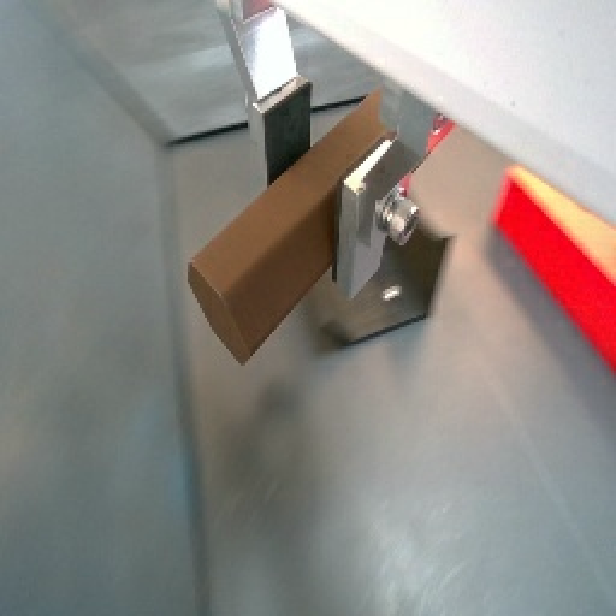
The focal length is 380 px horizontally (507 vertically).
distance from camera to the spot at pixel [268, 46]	5 in
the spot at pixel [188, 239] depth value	16 in
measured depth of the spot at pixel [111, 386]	10 in
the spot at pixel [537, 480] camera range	11 in
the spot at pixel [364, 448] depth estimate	11 in
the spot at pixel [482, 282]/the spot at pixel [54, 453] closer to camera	the spot at pixel [54, 453]
